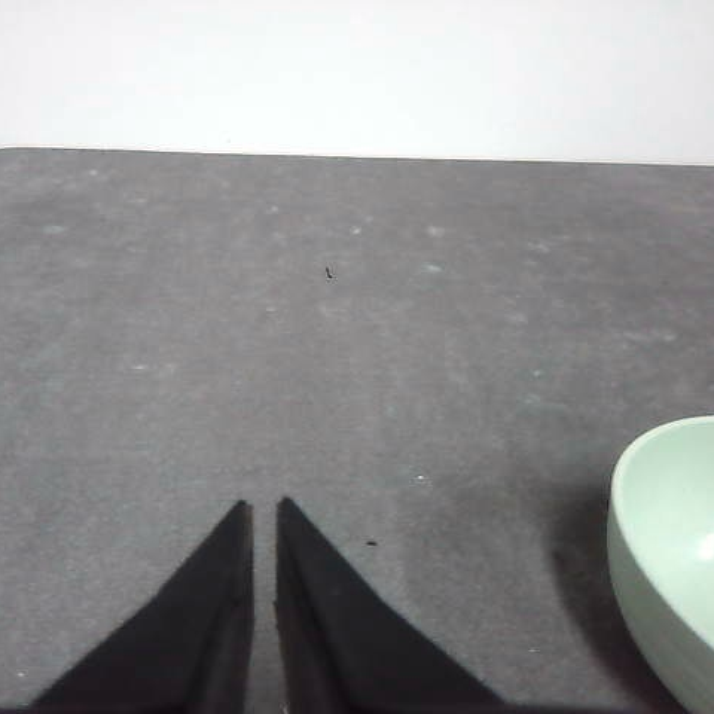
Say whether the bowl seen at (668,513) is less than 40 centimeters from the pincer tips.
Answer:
yes
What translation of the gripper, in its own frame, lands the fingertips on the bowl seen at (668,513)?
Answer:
right 15.0 centimeters / down 7.3 centimeters / forward 11.3 centimeters
